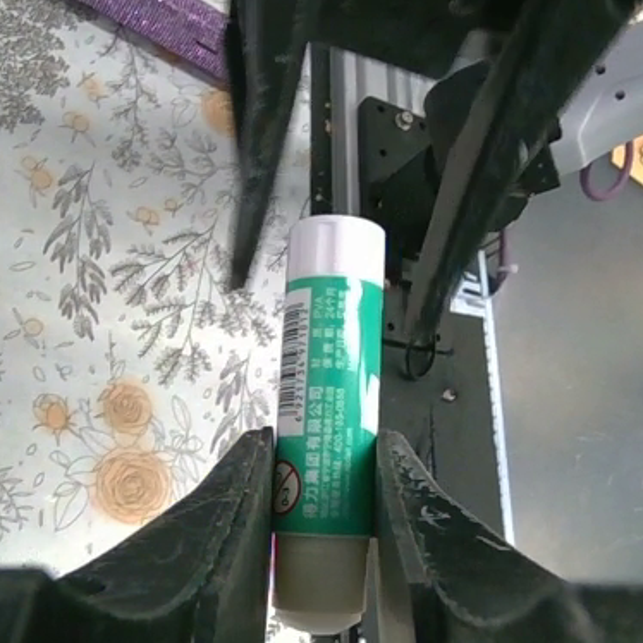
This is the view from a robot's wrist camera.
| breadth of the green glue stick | 1.8 centimetres |
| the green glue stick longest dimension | 7.6 centimetres |
